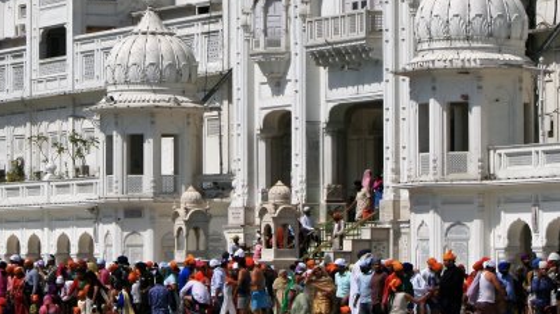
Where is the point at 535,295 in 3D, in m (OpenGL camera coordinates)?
(4.72, -2.55, -42.91)

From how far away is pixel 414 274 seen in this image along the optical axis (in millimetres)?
47542

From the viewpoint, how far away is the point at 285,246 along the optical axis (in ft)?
194

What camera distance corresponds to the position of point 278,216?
5913 cm

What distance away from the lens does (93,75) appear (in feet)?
250

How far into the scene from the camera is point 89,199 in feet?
228

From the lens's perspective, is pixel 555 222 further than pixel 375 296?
Yes

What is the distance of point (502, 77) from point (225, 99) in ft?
56.9

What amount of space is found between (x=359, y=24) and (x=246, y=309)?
15.6 m

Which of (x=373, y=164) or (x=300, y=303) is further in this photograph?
(x=373, y=164)

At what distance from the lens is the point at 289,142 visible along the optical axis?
67201 mm

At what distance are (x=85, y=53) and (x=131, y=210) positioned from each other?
10806 millimetres

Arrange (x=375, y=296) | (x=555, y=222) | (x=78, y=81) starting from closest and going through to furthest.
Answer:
(x=375, y=296) < (x=555, y=222) < (x=78, y=81)

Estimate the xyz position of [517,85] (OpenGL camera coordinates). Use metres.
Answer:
(5.71, 1.72, -55.85)

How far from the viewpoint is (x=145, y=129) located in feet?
219

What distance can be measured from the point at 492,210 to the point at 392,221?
4.47 m

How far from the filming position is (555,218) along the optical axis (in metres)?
53.9

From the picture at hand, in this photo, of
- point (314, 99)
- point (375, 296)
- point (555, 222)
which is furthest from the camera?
point (314, 99)

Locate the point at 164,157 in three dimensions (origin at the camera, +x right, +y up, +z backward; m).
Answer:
(-3.52, -0.02, -70.83)

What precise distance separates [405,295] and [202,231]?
879 inches

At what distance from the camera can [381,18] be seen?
202ft

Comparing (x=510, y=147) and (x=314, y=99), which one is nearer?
(x=510, y=147)

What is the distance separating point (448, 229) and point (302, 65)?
10.5 meters
